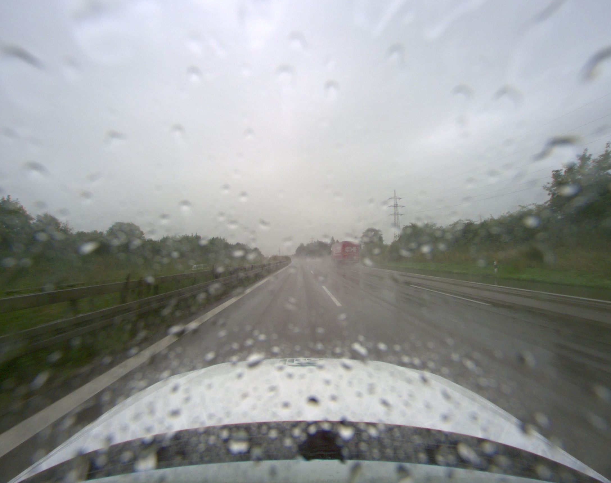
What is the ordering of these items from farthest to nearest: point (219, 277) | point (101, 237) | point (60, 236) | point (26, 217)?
point (101, 237)
point (60, 236)
point (26, 217)
point (219, 277)

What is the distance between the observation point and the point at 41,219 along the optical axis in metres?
32.6

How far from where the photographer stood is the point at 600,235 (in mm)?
18480

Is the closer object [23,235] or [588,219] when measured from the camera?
[588,219]

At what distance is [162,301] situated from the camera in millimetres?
6880

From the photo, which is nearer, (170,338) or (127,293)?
(170,338)

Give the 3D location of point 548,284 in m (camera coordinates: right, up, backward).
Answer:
(13.32, -2.38, -15.34)

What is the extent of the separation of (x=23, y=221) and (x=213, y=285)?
115 feet

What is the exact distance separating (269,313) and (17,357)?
4.90 meters

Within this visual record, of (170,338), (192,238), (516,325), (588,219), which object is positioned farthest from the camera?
(192,238)

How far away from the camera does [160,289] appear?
289 inches

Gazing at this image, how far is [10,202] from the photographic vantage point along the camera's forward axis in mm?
30351

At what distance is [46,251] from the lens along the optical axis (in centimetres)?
3050

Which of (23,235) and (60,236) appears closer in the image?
(23,235)

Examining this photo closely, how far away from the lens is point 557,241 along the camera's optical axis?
2178 cm

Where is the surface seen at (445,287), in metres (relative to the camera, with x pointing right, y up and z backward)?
(6.78, -2.24, -13.45)

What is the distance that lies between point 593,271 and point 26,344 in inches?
908

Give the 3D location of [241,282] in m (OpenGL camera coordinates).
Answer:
(-3.86, -2.44, -16.07)

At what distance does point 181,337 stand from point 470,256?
2960 cm

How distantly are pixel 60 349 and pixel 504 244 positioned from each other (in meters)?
31.1

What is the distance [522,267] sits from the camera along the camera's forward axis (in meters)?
20.1

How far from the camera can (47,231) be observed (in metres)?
32.6

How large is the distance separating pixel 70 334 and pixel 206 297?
613 centimetres
